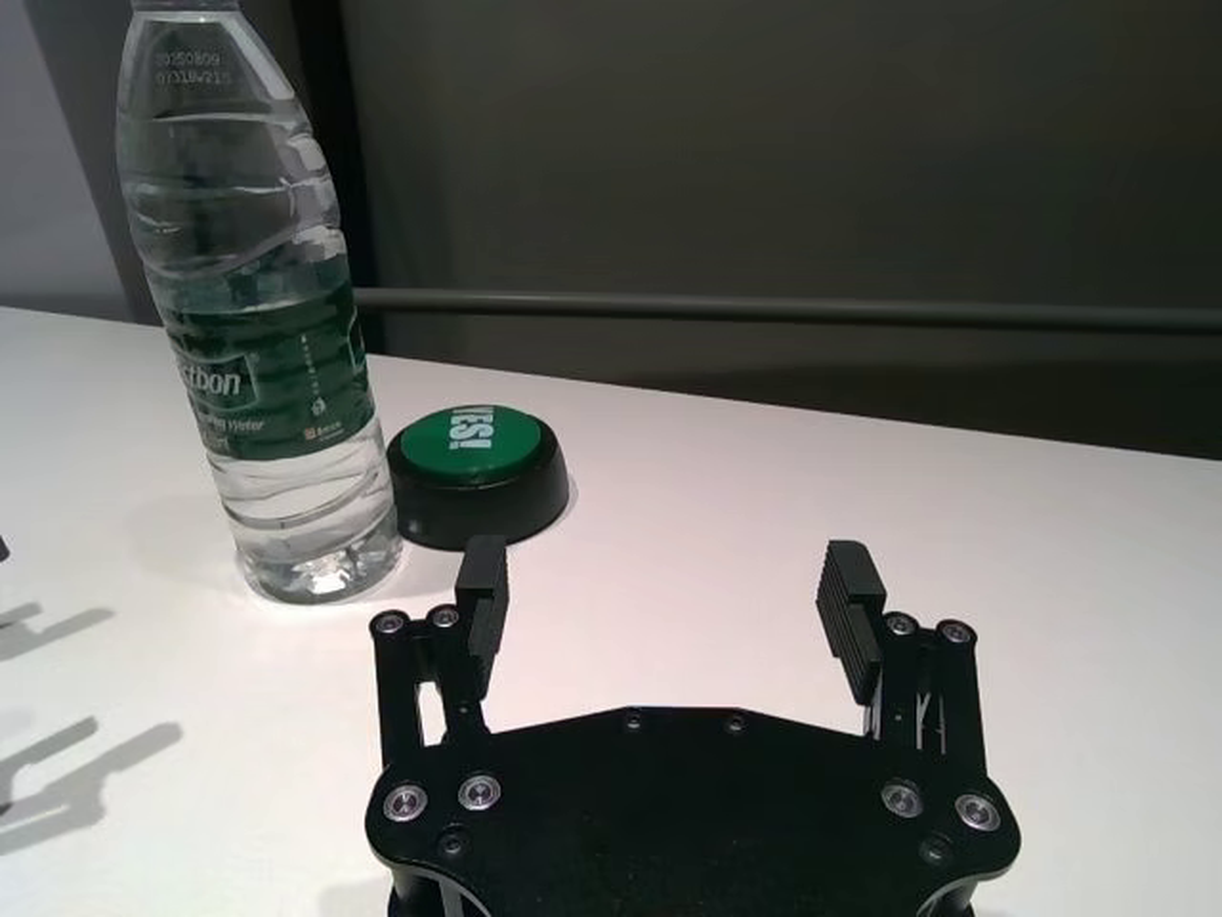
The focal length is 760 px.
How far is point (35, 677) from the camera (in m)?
0.270
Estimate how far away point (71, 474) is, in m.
0.392
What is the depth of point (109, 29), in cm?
57.7
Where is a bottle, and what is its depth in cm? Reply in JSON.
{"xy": [258, 308], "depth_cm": 23.9}
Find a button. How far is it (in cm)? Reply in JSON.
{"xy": [480, 461], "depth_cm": 33.3}
